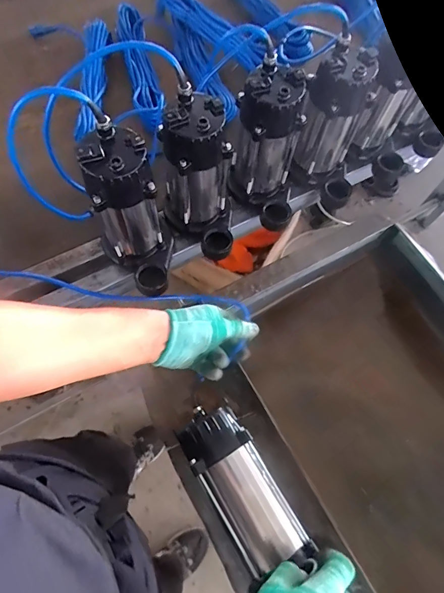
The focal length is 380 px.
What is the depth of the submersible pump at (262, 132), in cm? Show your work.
Edges: (282, 65), (265, 228)
Real span ~ 27.5 cm
Span in the image = sqrt((282 - 265)**2 + (228 - 65)**2) = 164 px
Distance = focal length * real span / span in the image = 380 * 27.5 / 164 = 63.7 cm
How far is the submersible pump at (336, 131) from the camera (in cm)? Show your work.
Edges: (360, 47), (324, 208)
Real span ~ 28.5 cm
Span in the image = sqrt((360 - 324)**2 + (208 - 47)**2) = 165 px
Distance = focal length * real span / span in the image = 380 * 28.5 / 165 = 65.6 cm
